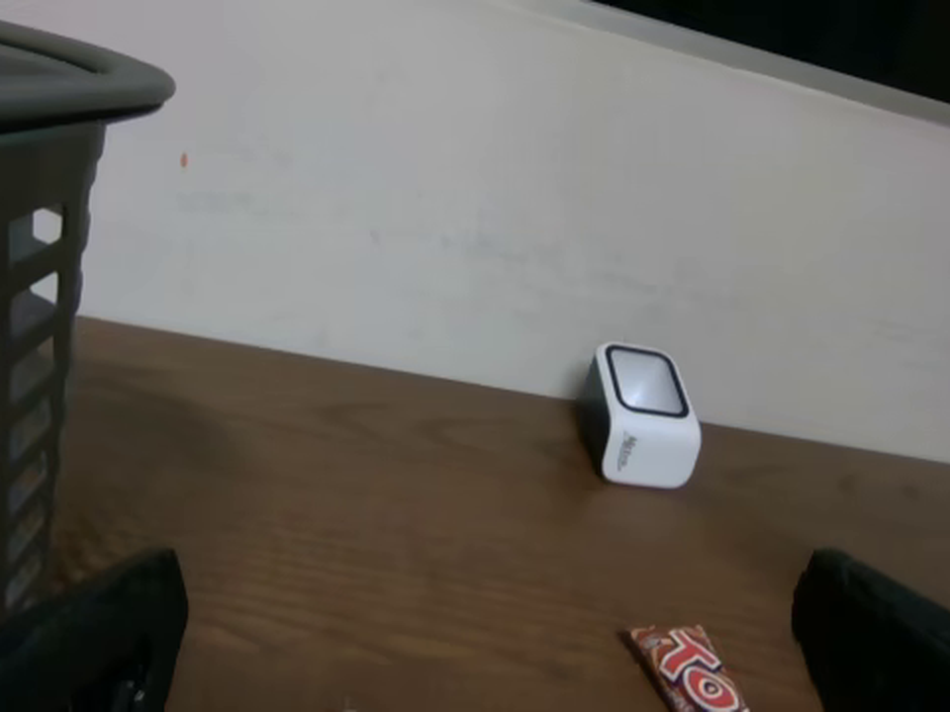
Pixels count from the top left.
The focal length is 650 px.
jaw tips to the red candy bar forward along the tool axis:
7.6 in
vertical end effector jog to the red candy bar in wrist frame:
Down by 10.0 in
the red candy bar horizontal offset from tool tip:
Right by 4.4 in
